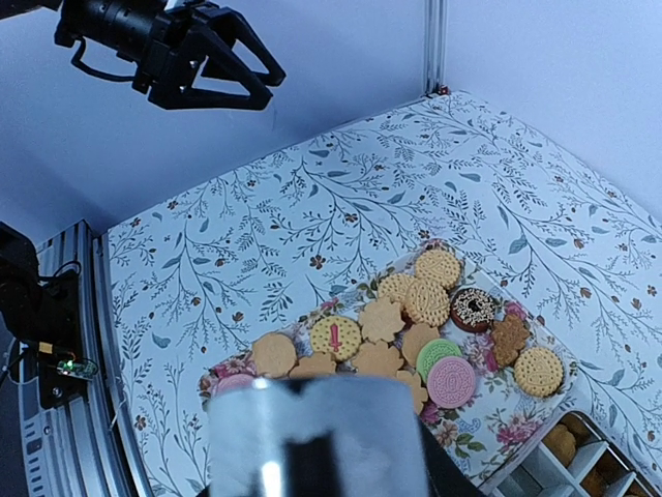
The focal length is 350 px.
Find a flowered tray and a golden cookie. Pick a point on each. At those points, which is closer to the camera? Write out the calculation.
Flowered tray: at (481, 434), depth ≈ 24.5 cm
Golden cookie: at (336, 333), depth ≈ 31.6 cm
Comparison: 24.5 < 31.6
Answer: flowered tray
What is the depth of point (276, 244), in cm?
40.8
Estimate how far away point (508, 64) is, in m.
0.512
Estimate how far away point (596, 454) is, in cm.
17.6
